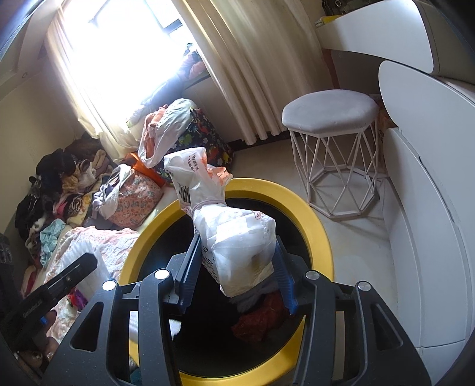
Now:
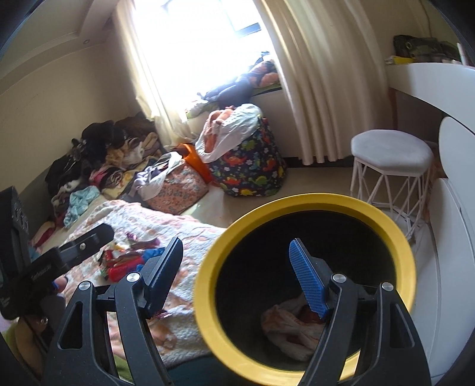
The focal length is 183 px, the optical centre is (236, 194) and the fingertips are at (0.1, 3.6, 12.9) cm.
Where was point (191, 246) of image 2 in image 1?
[121, 260]
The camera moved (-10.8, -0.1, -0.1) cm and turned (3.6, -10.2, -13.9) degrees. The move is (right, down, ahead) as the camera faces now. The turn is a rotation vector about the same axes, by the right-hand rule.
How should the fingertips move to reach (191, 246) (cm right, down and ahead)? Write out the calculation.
In image 1: (121, 260)
Lens distortion: too large to triangulate
Estimated depth ≈ 31.8 cm
Right of the camera ≈ -8.3 cm
Down from the camera ≈ 9.5 cm
From the fingertips = (right, down, depth) - fingertips = (-8.3, 9.5, 31.8) - (0.1, 3.6, 12.9) = (-8.4, 5.9, 18.9) cm
Between the fingers? no
